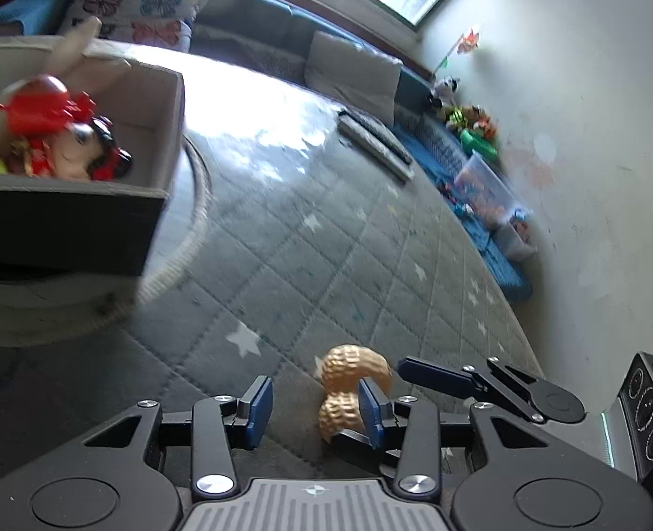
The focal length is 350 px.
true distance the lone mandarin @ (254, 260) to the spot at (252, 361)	Not in the image
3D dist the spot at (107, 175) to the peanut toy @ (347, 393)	21 cm
